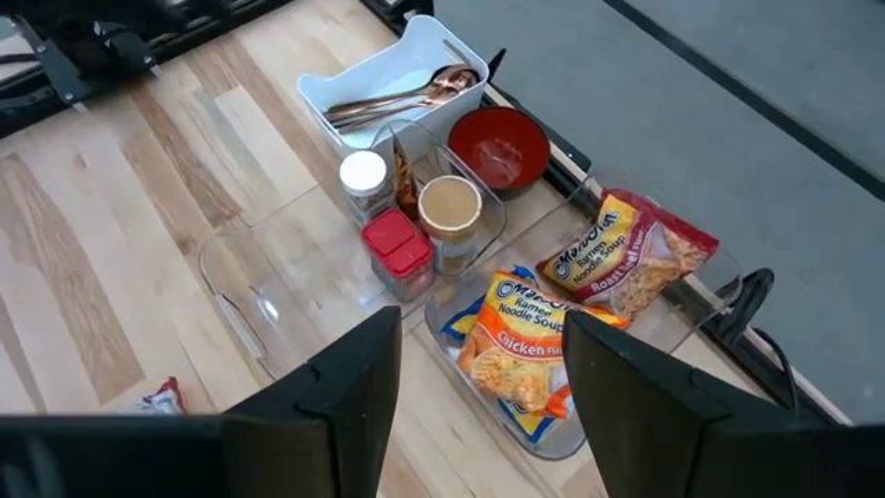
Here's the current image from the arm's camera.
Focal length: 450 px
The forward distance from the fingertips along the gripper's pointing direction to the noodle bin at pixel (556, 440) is 245 millimetres.
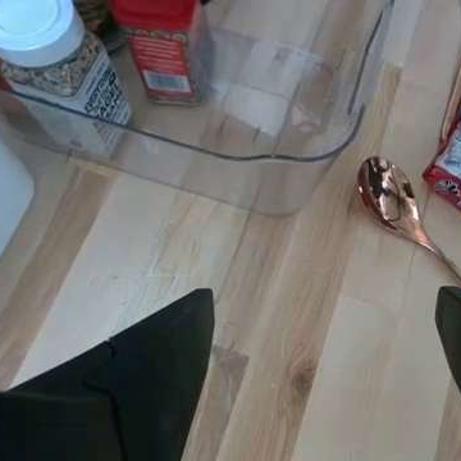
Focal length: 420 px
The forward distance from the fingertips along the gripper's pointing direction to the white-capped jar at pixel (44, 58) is 121 millimetres.
